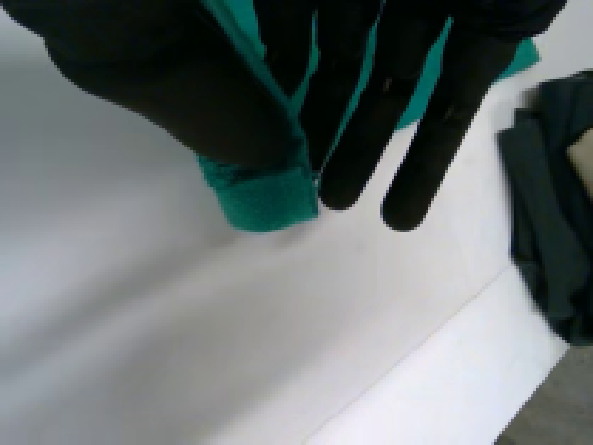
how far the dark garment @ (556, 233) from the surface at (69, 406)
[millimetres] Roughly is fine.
roughly 349 millimeters
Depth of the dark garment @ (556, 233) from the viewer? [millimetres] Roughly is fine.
roughly 295 millimeters
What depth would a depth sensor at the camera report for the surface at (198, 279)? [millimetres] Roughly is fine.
roughly 185 millimeters
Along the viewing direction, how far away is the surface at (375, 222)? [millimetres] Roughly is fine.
roughly 242 millimeters
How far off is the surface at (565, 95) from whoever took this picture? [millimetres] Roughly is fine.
roughly 289 millimeters
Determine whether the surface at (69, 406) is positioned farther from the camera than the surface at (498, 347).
no
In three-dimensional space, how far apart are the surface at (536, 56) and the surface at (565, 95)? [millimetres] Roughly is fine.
roughly 72 millimeters
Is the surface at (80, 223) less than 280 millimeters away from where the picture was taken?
yes
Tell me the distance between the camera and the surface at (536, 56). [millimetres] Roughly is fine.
roughly 337 millimeters
